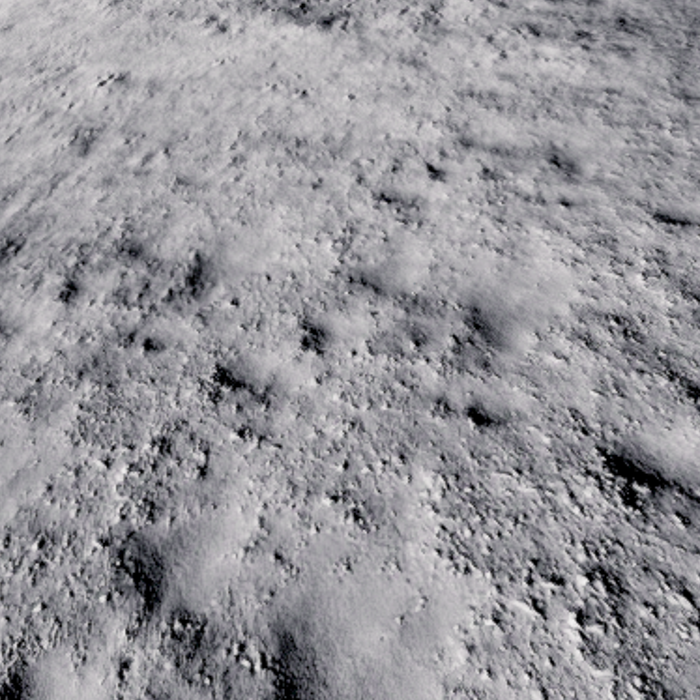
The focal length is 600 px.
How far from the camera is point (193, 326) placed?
7.60 m

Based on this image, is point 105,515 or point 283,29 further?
point 283,29

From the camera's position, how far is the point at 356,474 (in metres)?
5.35

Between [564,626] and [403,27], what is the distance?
15.6 meters

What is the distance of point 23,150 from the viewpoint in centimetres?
1407

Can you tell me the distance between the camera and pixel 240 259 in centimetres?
867

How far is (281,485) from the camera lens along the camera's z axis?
543cm

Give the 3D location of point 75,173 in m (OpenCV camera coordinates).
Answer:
(-5.59, -3.68, 12.39)

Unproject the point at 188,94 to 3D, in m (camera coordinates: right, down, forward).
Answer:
(-4.02, -6.43, 14.73)

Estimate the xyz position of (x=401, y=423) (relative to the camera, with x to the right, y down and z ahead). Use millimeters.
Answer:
(500, 668, 5680)

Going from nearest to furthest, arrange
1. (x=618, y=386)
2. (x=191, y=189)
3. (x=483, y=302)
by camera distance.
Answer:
1. (x=618, y=386)
2. (x=483, y=302)
3. (x=191, y=189)

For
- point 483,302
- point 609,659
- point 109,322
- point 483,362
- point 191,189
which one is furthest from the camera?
point 191,189

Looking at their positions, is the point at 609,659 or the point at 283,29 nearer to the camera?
the point at 609,659

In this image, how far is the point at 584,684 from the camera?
12.4 feet

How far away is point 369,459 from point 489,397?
50.9 inches

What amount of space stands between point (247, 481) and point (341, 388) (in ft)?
4.33

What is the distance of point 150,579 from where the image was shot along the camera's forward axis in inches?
197

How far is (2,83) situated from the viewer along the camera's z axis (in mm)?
18739

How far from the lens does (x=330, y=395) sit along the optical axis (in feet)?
20.3

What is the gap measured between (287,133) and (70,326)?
19.9 feet

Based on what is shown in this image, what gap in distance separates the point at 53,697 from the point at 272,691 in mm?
1546

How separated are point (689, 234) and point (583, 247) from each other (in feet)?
4.28
